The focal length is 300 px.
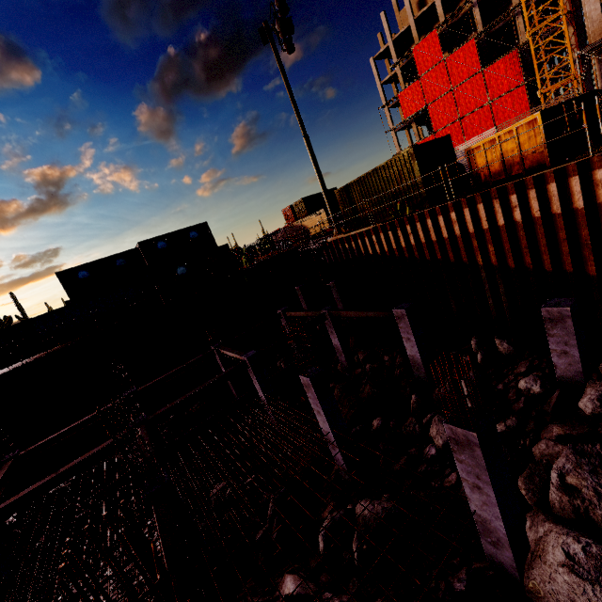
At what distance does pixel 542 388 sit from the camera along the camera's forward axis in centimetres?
877

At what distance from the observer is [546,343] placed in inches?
418

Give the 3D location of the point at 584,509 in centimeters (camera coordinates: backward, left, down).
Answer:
(-589, -555, 407)

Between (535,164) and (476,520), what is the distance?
10.4 metres

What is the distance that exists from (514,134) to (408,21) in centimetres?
5510

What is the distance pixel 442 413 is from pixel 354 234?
30.4 feet

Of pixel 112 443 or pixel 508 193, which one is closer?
pixel 508 193

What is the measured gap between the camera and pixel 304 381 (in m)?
9.65

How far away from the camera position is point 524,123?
9.58 metres

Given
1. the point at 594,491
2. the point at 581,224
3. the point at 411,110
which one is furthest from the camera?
the point at 411,110

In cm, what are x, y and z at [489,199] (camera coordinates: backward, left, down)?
(-1025, -642, -344)

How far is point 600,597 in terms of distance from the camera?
15.3 feet

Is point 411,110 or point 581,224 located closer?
point 581,224

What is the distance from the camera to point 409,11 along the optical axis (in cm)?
4366

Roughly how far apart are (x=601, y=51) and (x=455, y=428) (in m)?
24.3

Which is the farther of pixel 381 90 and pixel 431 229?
pixel 381 90

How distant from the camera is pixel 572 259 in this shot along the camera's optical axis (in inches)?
358

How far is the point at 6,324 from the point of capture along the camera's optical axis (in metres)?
26.6

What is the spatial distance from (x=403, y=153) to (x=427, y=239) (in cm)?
384

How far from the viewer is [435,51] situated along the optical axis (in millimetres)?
41531

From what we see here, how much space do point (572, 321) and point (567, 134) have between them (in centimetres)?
516

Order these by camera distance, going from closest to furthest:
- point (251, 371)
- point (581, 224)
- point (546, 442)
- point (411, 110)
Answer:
point (546, 442) → point (581, 224) → point (251, 371) → point (411, 110)

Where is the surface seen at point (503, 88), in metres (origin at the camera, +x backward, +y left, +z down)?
(-37.72, -25.40, -26.58)
